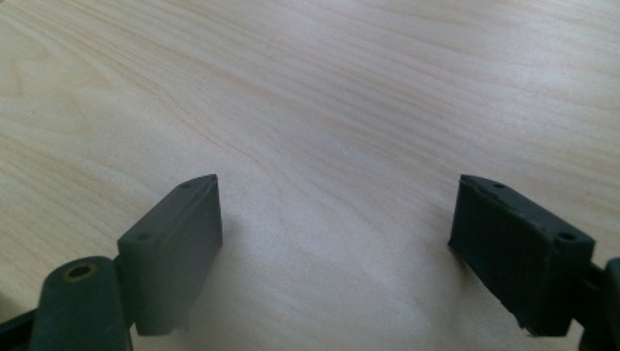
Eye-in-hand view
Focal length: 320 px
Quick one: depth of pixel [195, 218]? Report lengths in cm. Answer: 7.4 centimetres
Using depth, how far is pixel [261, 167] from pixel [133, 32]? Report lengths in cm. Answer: 10.2 centimetres
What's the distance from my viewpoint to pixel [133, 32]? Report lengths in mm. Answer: 154 millimetres
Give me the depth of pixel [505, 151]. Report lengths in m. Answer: 0.120 metres
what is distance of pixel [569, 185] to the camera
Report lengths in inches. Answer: 4.4 inches
